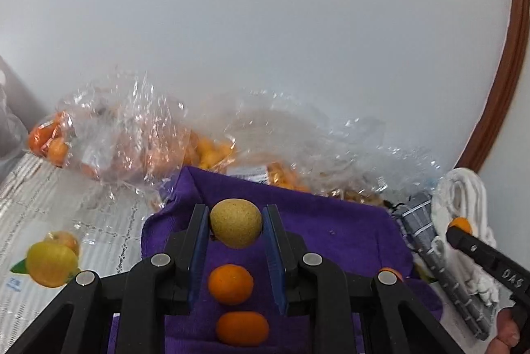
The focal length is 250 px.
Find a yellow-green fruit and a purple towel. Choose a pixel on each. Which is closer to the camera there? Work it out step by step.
Yellow-green fruit: at (235, 219), depth ~ 11.4 cm
Purple towel: at (360, 238), depth ~ 32.8 cm
Compare the depths: 11.4 < 32.8
Answer: yellow-green fruit
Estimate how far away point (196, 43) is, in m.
0.344
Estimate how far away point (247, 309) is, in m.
0.197
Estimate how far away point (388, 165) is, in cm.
34.8
